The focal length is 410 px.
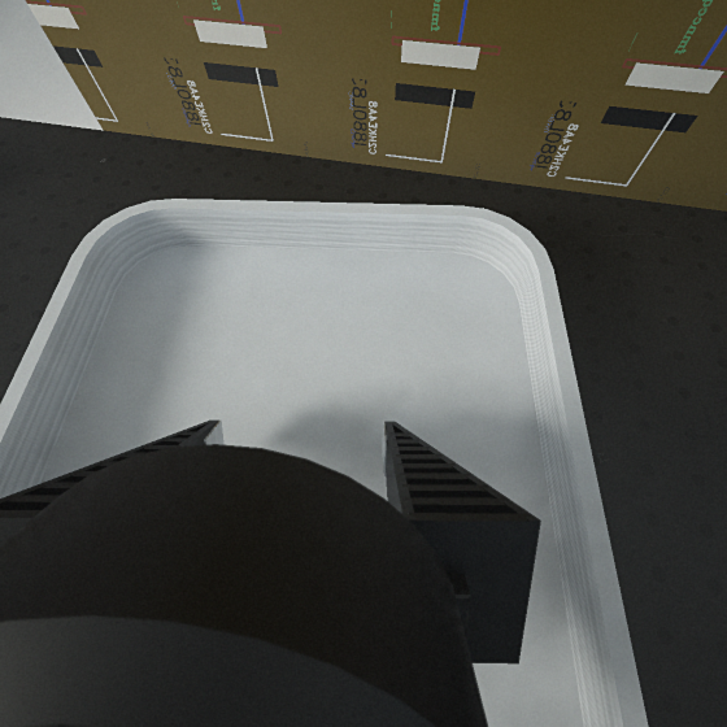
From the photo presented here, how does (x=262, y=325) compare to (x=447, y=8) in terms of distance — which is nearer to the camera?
(x=262, y=325)

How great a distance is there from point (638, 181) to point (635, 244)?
382mm

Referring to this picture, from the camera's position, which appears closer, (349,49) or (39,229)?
(39,229)

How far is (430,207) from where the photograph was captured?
19.3 centimetres

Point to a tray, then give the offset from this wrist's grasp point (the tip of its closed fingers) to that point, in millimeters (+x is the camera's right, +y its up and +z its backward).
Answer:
[325,377], offset (6, 22, -26)

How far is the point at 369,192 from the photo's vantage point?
0.780 feet

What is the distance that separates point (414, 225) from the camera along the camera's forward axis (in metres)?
0.197

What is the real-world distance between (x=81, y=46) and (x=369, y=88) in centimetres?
35.9

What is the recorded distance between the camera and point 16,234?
0.226 metres

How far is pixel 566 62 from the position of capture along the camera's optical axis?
16.24 inches

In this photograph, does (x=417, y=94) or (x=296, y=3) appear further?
(x=417, y=94)

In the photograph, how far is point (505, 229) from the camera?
0.187 meters

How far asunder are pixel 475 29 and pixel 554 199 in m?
0.290

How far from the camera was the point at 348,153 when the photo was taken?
55.4cm

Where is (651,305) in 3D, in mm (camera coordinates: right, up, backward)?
(140, 28, -200)

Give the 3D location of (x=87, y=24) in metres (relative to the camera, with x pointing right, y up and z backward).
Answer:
(-0.320, 0.394, -0.475)

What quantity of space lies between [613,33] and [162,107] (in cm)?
53.1

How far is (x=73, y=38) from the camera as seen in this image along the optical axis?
49.3 cm
